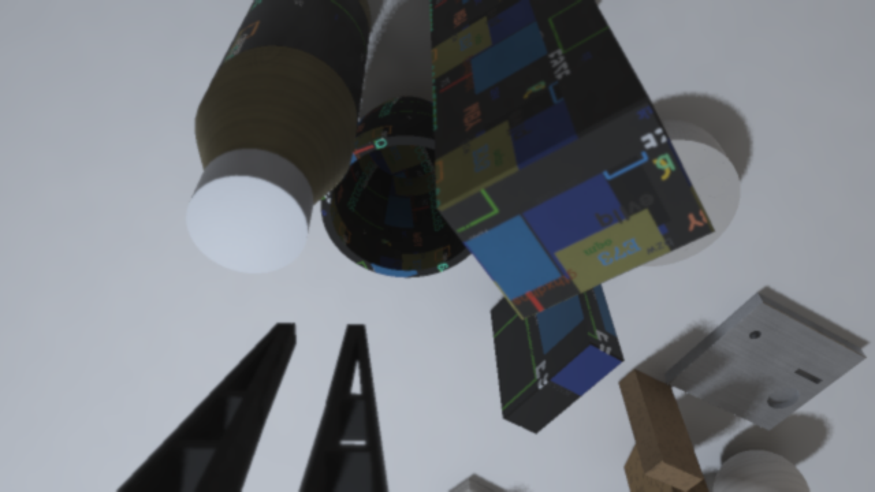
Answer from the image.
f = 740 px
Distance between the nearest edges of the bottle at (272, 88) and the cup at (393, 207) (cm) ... 1.1
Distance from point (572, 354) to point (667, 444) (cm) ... 11.3
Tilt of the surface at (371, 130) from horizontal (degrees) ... 85
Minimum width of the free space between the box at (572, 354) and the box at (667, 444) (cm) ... 7.7
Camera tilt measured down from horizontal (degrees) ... 53
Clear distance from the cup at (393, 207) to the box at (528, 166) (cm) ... 1.1
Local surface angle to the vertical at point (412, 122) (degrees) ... 6
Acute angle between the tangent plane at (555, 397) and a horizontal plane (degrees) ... 0
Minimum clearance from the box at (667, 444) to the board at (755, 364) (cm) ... 0.5
